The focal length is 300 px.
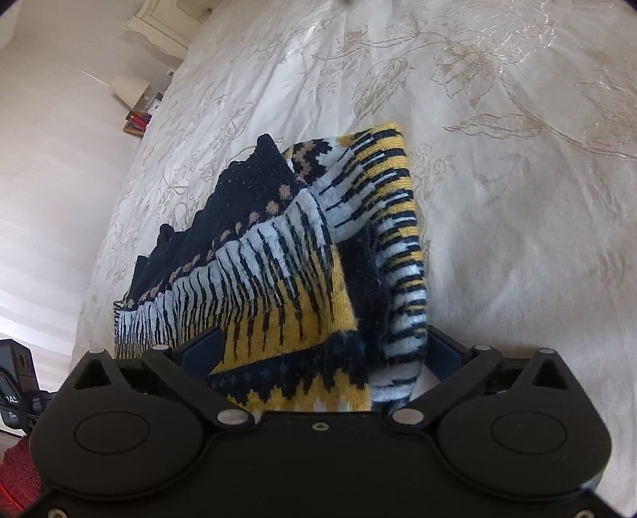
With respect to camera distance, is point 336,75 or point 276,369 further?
point 336,75

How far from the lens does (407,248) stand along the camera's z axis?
129mm

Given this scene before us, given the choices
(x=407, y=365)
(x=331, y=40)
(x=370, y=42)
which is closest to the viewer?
(x=407, y=365)

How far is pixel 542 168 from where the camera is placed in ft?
0.310

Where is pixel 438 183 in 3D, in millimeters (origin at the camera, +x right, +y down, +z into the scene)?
(55, -38, 132)

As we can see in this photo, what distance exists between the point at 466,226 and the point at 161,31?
5.857 feet

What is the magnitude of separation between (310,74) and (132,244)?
432 mm

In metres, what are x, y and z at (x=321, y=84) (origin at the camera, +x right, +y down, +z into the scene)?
(-0.003, -0.159, 0.232)

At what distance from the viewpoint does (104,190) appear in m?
1.304

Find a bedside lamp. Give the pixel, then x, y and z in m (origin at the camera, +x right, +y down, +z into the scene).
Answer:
[128, 89], at (-1.164, -1.030, 1.256)

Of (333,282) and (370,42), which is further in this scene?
(370,42)

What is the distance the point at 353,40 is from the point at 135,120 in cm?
166.9

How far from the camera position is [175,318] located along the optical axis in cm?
23.9

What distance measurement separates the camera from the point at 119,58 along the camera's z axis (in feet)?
3.833

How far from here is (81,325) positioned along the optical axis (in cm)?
56.8

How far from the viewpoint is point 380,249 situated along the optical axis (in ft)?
0.447

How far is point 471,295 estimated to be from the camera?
0.108 m

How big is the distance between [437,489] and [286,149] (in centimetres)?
24.0
